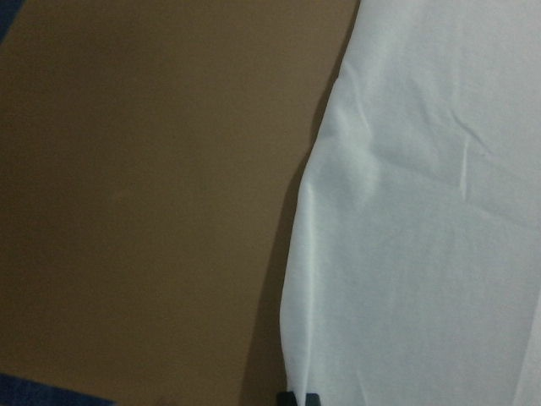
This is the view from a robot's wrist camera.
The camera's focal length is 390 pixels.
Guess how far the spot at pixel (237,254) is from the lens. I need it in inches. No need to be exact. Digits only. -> 7
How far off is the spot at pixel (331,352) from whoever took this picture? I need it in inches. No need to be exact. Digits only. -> 7
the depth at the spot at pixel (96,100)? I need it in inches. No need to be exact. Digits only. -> 6
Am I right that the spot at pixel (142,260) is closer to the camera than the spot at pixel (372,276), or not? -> yes
